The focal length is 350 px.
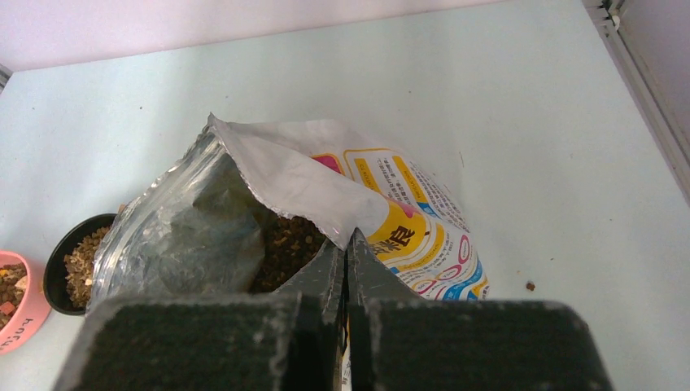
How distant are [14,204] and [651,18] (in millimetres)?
1043

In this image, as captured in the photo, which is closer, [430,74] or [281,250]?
[281,250]

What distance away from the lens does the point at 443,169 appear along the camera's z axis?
1.560 ft

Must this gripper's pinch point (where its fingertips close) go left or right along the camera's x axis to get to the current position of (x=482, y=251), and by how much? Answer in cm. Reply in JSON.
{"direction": "right", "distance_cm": 16.2}

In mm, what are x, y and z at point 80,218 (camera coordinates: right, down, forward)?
(-408, 33, 527)

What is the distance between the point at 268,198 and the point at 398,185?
0.274 ft

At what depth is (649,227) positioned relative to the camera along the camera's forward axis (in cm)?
40.3

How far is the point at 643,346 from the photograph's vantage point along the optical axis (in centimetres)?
35.2

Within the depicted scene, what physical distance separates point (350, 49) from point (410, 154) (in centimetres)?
24.3

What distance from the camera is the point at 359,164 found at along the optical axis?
0.210m

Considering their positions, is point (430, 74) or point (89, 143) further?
point (89, 143)

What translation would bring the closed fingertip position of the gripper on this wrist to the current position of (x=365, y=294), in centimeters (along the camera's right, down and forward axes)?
(0.5, 0.6, -6.8)

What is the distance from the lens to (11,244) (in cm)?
52.3

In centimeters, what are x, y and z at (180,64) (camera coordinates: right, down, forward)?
(-31.7, -25.0, 65.7)

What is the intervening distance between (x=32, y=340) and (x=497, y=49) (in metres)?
0.780

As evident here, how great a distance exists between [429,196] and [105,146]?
0.605 m

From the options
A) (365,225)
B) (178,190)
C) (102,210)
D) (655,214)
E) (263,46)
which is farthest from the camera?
(263,46)

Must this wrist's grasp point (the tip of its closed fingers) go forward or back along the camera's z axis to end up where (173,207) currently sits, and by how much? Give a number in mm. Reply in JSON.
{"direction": "forward", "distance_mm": 67}

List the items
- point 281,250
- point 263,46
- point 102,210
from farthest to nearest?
1. point 263,46
2. point 102,210
3. point 281,250

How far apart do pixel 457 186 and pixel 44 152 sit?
0.692 meters

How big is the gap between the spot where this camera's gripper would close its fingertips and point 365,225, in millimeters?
10

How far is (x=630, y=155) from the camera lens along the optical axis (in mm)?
446

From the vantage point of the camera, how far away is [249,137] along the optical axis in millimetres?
189

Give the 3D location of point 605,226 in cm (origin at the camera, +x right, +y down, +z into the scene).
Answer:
(30.5, 3.4, 41.0)

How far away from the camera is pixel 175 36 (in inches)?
25.94

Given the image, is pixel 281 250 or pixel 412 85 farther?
pixel 412 85

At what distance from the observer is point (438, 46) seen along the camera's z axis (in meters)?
0.580
